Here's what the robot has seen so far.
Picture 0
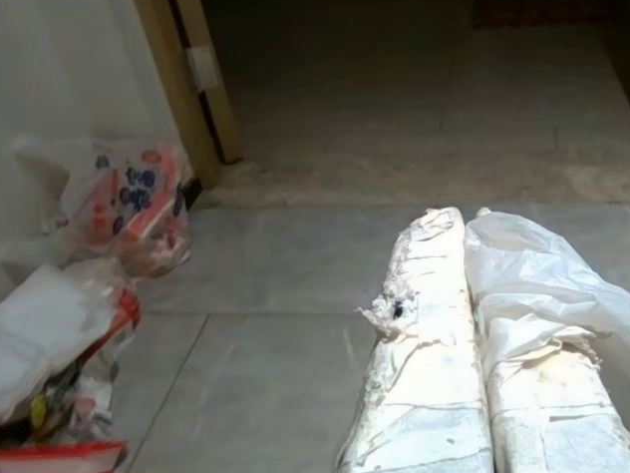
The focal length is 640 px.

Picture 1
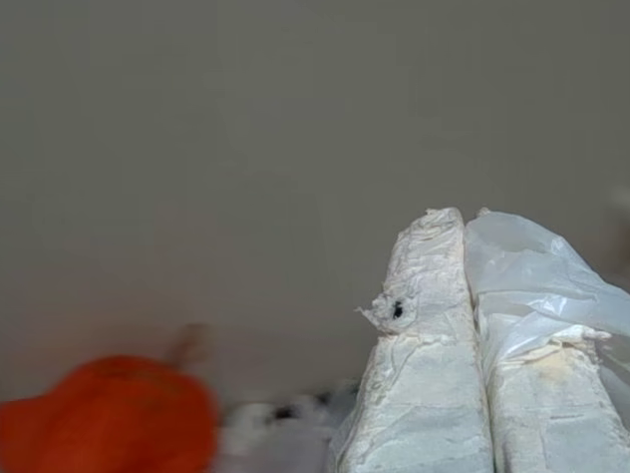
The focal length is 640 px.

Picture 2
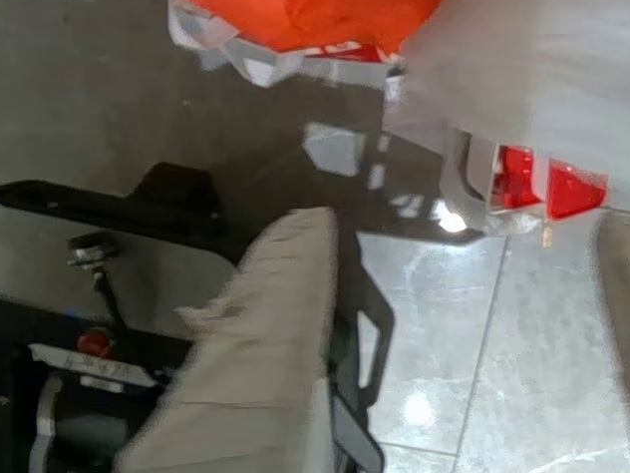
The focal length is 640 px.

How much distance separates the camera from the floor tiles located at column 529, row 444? About 2.8 feet.
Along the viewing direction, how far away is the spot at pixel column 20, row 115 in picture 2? 2.9 feet.
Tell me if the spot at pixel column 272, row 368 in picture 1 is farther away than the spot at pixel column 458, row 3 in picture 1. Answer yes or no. Yes
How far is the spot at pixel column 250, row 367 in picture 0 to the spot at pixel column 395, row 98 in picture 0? Around 3.6 feet.
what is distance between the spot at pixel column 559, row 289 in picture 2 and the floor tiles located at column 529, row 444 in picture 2 Looks like 0.8 feet.
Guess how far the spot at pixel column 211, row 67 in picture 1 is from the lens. Maybe 2.8 feet.
